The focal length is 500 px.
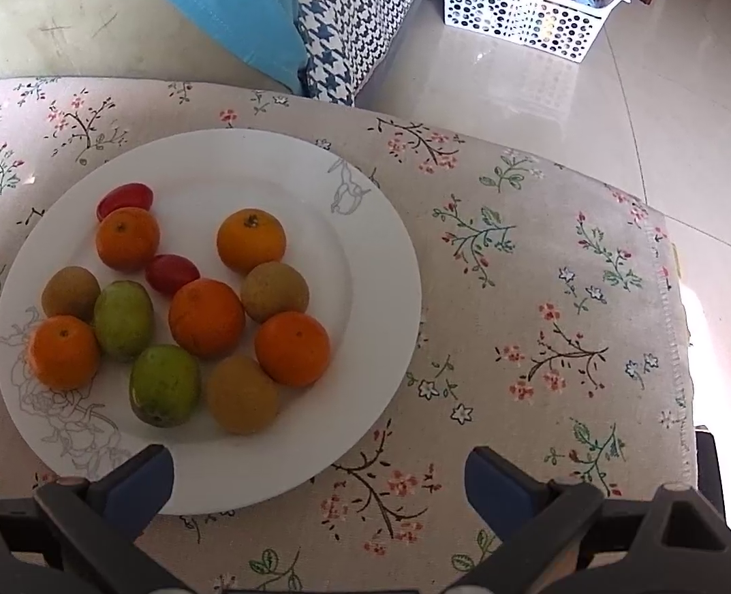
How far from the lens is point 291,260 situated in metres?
0.230

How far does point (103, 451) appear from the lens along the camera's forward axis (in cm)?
17.1

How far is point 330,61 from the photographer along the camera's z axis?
14.33 inches

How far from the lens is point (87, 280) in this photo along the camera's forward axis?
200 millimetres

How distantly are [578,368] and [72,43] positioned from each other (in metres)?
0.370

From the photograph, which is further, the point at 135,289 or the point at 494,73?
the point at 494,73

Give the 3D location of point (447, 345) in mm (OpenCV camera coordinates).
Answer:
(36, 21, 222)

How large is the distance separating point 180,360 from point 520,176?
0.681ft

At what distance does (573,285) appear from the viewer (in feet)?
0.807

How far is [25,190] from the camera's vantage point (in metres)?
0.250

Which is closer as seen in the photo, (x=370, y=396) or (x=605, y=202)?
(x=370, y=396)

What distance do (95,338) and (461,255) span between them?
173mm

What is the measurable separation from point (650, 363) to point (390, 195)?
0.159m

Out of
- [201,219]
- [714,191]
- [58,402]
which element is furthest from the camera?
[714,191]

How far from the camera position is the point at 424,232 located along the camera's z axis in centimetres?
25.1

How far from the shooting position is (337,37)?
0.362m

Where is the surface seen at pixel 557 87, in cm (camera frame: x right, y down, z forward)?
(39.4, -42.6, 92.0)

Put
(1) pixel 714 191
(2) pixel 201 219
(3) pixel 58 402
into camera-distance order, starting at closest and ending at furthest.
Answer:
(3) pixel 58 402 < (2) pixel 201 219 < (1) pixel 714 191

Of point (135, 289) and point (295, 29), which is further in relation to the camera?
point (295, 29)

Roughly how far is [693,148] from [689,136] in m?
0.039

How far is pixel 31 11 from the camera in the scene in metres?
0.257

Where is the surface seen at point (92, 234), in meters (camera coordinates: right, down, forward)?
(-0.135, -0.033, 0.226)

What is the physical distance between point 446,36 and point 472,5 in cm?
9.5
